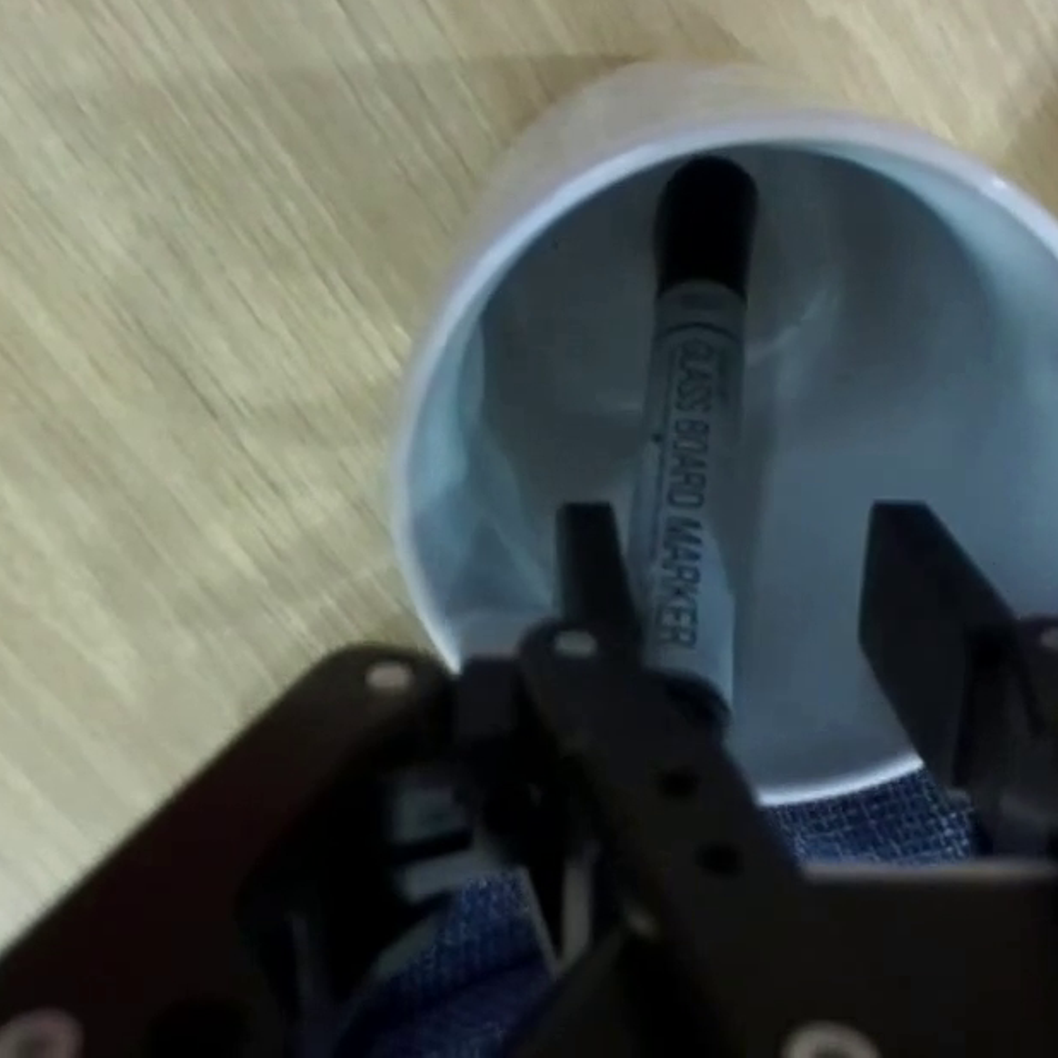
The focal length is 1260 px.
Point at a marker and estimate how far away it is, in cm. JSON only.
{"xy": [709, 199], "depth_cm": 21.5}
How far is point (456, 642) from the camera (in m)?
0.152
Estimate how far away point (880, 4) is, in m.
0.240
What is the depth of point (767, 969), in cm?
7.5
